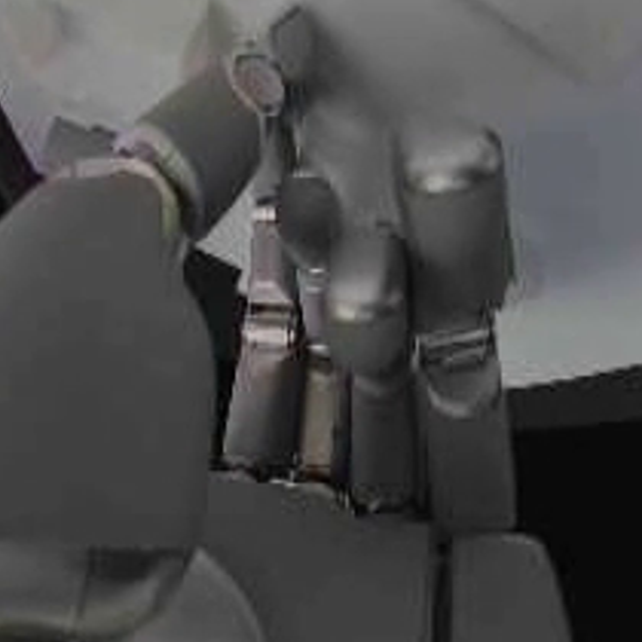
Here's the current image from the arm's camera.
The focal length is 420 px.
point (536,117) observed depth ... 10.9 centimetres
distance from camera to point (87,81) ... 12.8 centimetres
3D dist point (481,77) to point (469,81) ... 0.4 centimetres
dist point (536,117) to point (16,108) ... 24.8 centimetres
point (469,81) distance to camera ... 10.6 centimetres
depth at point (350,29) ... 10.2 centimetres
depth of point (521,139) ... 11.7 centimetres
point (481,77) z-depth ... 10.4 centimetres
